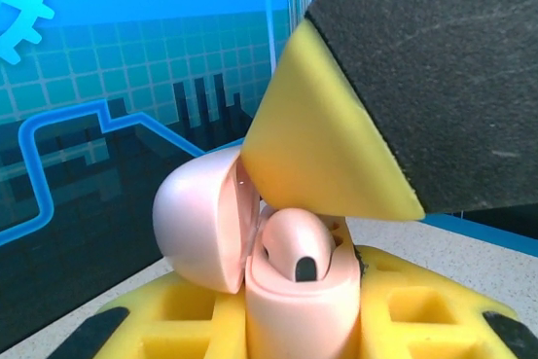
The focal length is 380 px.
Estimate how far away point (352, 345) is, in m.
0.060
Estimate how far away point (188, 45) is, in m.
0.653
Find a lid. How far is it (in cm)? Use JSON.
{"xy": [206, 203], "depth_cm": 6.3}
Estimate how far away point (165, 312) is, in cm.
6.7
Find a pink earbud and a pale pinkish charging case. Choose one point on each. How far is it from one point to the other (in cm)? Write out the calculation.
Pink earbud: at (297, 241), depth: about 6.4 cm
Pale pinkish charging case: at (215, 237), depth: about 6.1 cm
Gap across the image: about 1.3 cm
Depth gap = 6.4 - 6.1 = 0.3 cm
Straight-line distance = sqrt(gap across the image^2 + depth gap^2) = sqrt(1.3^2 + 0.3^2) = 1.3 cm
